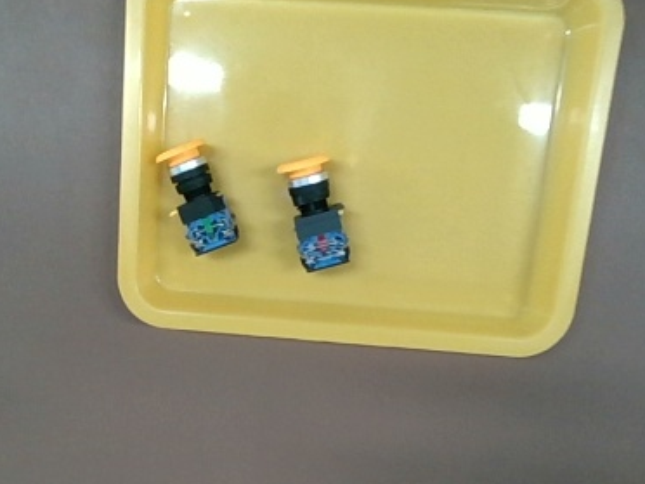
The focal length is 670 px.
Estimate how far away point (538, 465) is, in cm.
53.2
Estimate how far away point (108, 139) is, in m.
0.508
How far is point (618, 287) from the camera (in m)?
0.500
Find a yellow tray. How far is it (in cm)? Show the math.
Position in the image: (449, 82)
Endpoints: (124, 136), (598, 163)
Apparent size = sqrt((598 - 124)^2 + (163 - 136)^2) = 475 px
True size: about 33.4 cm
Depth = focal length * true size / apparent size = 670 * 33.4 / 475 = 47.1 cm
